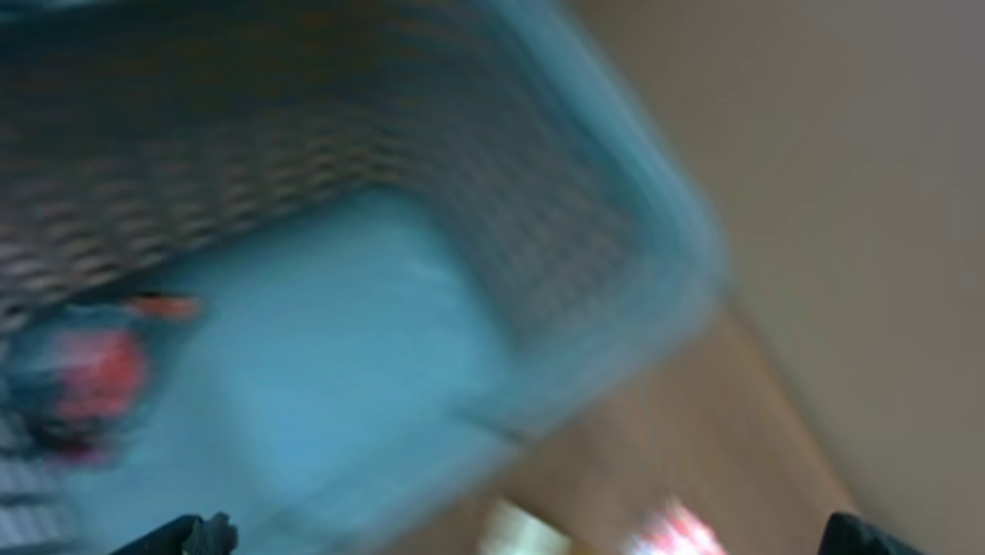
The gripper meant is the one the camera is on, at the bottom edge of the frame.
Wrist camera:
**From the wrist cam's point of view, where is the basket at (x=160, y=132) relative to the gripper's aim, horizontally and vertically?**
left by 24 cm and up by 2 cm

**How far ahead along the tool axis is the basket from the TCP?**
approx. 34 cm

